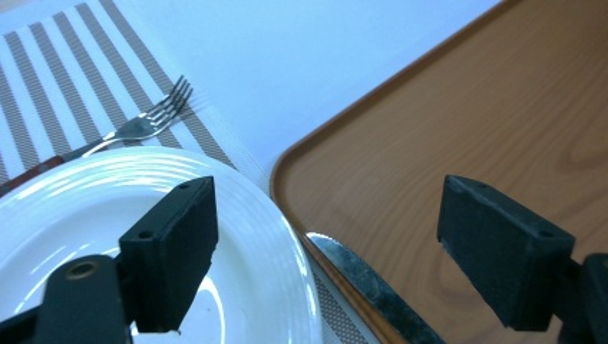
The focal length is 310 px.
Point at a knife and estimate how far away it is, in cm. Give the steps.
Position in the image: (353, 268)
Edges: (366, 297), (383, 280)
Size in the image = √((383 − 366)² + (297 − 280)²) = 24 px
Real size ≈ 1.4 cm
Depth = focal length × real size ÷ size in the image = 310 × 1.4 ÷ 24 = 18.1 cm
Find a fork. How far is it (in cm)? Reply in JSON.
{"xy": [152, 121], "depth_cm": 24.3}
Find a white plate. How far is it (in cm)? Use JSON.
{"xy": [68, 214], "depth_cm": 18.2}
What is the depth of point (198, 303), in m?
0.174
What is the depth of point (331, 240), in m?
0.191
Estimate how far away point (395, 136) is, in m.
0.223
